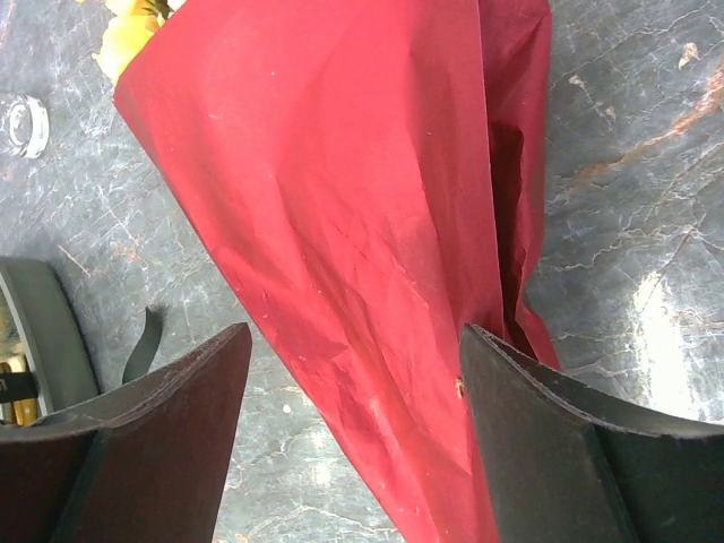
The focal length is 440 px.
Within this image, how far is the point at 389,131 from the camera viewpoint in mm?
181

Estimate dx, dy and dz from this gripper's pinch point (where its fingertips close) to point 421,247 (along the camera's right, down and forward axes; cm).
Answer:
(2.9, -3.2, 4.3)

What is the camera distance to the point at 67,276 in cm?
48.1

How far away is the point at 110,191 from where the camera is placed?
1.425ft

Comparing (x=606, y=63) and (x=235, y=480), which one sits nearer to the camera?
(x=606, y=63)

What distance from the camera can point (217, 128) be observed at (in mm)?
234

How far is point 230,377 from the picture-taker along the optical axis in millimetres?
126

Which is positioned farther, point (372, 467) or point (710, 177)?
point (372, 467)

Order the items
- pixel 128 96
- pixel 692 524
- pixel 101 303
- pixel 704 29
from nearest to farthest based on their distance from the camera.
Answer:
pixel 692 524 → pixel 704 29 → pixel 128 96 → pixel 101 303

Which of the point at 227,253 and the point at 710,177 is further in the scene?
the point at 227,253

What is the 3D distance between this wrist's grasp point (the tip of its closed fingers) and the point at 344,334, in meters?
0.094

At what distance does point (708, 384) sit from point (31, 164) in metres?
0.648

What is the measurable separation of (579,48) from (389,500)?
26.5 centimetres

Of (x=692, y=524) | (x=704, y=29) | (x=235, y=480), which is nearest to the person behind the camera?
(x=692, y=524)

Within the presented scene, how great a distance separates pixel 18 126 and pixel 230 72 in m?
0.430

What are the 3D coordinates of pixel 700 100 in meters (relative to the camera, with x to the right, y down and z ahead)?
(0.161, -0.081, 0.206)

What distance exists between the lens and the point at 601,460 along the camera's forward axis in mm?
64

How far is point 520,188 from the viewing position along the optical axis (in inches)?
7.57

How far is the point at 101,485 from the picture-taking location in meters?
0.064

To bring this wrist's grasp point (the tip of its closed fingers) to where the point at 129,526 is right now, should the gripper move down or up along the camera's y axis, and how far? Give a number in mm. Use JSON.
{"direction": "down", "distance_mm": 21}

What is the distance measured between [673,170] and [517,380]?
0.595 feet

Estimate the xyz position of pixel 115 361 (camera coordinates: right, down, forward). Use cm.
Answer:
(-24.8, 9.1, 44.6)

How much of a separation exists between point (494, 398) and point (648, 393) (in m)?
0.161

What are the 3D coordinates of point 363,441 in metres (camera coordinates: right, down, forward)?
(0.002, 0.095, 0.246)

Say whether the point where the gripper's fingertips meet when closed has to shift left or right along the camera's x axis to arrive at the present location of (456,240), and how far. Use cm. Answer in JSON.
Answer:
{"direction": "right", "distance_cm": 4.1}

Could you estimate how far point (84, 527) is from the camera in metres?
0.063

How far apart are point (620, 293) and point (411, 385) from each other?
11.9 centimetres
